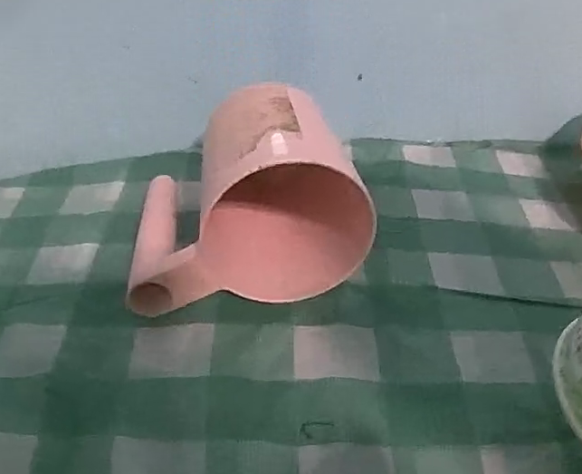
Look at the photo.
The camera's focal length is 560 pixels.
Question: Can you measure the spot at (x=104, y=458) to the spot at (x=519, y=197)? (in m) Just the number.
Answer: 0.283

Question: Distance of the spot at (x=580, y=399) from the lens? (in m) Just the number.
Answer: 0.158

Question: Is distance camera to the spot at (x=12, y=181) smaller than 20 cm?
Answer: No

